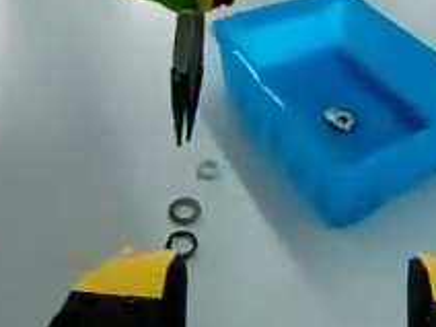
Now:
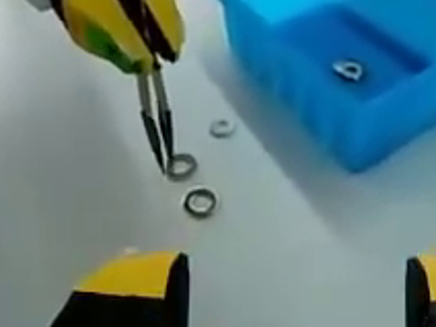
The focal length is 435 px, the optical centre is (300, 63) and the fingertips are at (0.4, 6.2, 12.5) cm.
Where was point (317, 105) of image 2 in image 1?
[304, 160]
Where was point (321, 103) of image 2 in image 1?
[308, 160]
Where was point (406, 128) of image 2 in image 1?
[393, 186]
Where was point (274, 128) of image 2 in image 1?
[260, 176]
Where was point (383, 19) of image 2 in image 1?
[380, 67]
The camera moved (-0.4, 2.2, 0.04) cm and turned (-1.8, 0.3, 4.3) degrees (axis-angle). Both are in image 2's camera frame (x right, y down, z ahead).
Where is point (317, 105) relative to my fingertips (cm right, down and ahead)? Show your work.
Match in image 1: (304, 160)
Lens distortion: small
Corrected for the turn = (304, 160) rotated by (1.8, -0.3, -4.3) degrees = (308, 145)
Disparity in y = 145 - 105 = 40 px
Pixels from centre = 145 - 63 = 82 px
Depth = (focal length * move down - pixels from centre * move ahead) / disparity = (435 * 2.2 - 82 * 0.04) / 40 = (957 - 3.28) / 40 = 953.72 / 40 = 23.8 cm
Right of the camera = (x - centre x) * depth / focal length = (317 - 300) * 23.8 / 435 = 0.9 cm
Down from the camera = (y - centre y) * depth / focal length = (105 - 63) * 23.8 / 435 = 2.3 cm
Offset = (right, down, depth) - fingertips = (0.9, 2.3, 23.8) - (0.4, 6.2, 12.5) = (0.5, -3.9, 11.3) cm
Is that point where the fingertips would close? no
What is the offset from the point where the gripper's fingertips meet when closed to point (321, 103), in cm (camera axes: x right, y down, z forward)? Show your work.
Match in image 1: (308, 160)
Lens distortion: small
Corrected for the turn = (308, 160) rotated by (1.8, -0.3, -4.3) degrees = (312, 145)
Disparity in y = 145 - 103 = 42 px
Pixels from centre = 145 - 63 = 82 px
Depth = (focal length * move down - pixels from centre * move ahead) / disparity = (435 * 2.2 - 82 * 0.04) / 42 = (957 - 3.28) / 42 = 953.72 / 42 = 22.7 cm
Right of the camera = (x - centre x) * depth / focal length = (321 - 300) * 22.7 / 435 = 1.1 cm
Down from the camera = (y - centre y) * depth / focal length = (103 - 63) * 22.7 / 435 = 2.1 cm
Offset = (right, down, depth) - fingertips = (1.1, 2.1, 22.7) - (0.4, 6.2, 12.5) = (0.7, -4.1, 10.2) cm
Is that point where the fingertips would close? no
